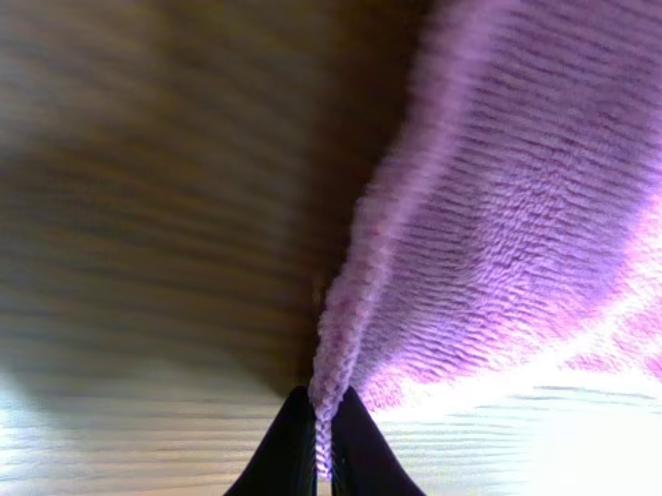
Camera distance of point (x=512, y=120) in inches? Number only. 3.1
From this vantage point, how far off is point (x=600, y=266) in inches? Number only. 4.3
Please compare point (x=637, y=403) and point (x=338, y=179) and say which is nearer to the camera. point (x=338, y=179)
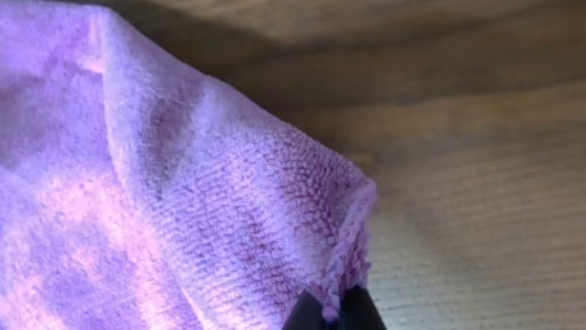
Camera distance of point (x=474, y=186) in inches? Number only. 7.7
From this vantage point, how far off is point (x=80, y=97) in inches? Number only. 9.6
Please compare point (x=411, y=269) and point (x=62, y=79) and say which is nearer to the camera. point (x=411, y=269)
